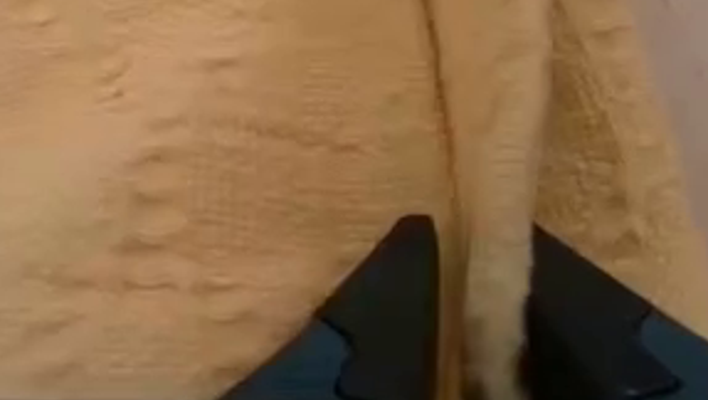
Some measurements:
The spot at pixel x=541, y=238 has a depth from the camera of 9.4 centimetres.
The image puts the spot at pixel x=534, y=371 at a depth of 8.1 centimetres.
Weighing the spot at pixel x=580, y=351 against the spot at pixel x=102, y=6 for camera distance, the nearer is the spot at pixel x=580, y=351.
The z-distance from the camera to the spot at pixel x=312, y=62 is 13.9 centimetres.
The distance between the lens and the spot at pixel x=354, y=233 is 13.7 centimetres.
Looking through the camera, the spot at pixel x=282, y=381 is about 6.3 centimetres away.
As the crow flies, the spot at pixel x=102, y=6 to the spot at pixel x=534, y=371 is 10.4 centimetres.
